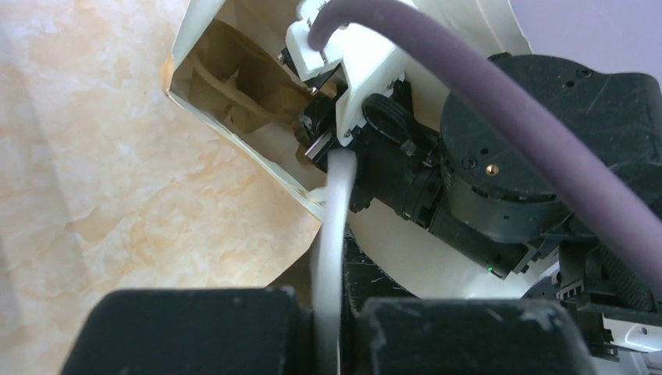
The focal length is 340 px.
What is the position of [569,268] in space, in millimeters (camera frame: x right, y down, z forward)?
(115, 40, 165)

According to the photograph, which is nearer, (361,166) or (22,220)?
(361,166)

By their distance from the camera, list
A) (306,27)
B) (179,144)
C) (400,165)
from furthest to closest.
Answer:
(179,144)
(400,165)
(306,27)

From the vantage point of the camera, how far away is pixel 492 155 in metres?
0.109

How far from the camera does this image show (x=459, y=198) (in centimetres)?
12.7

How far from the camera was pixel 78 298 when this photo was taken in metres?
0.289

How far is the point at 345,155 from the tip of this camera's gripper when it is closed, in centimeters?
5.3

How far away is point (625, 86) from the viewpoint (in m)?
0.105

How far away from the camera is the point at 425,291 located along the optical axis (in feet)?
0.755

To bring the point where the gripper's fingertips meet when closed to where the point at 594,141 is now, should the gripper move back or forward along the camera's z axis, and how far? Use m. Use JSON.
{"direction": "back", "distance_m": 0.049}

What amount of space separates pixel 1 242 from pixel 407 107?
13.37 inches

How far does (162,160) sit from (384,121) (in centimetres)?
26.0

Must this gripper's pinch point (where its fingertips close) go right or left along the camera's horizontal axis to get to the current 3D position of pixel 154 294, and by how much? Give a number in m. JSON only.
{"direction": "left", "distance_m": 0.018}

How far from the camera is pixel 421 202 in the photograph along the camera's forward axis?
0.192 m

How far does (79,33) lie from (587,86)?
0.432m

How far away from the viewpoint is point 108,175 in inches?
12.67

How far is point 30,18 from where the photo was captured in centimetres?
32.2

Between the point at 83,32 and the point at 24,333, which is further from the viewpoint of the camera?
the point at 83,32

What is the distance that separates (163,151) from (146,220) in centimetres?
7.3

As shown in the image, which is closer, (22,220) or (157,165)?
(22,220)

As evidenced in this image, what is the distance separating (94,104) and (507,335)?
1.329 feet

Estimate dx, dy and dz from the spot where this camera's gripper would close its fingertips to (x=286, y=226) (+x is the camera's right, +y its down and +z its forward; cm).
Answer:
(-5.9, 2.6, 24.7)

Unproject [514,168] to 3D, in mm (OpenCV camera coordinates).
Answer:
(56, -6, 106)

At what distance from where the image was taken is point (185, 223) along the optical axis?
0.344 meters

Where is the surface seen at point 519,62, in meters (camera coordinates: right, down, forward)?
(0.065, -0.044, 0.119)

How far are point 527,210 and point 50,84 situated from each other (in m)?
0.407

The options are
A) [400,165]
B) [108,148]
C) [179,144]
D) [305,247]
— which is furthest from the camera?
[305,247]
